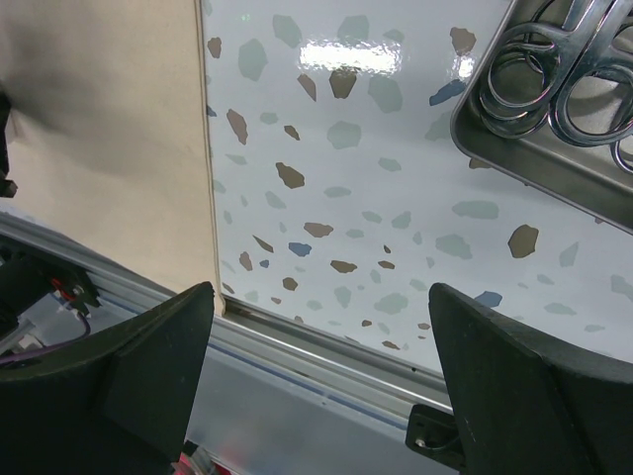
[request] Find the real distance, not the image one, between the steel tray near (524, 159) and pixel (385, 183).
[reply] 68 mm.
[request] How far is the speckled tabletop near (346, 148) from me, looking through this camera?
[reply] 199 mm.
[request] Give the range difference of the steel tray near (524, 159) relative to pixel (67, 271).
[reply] -320 mm.
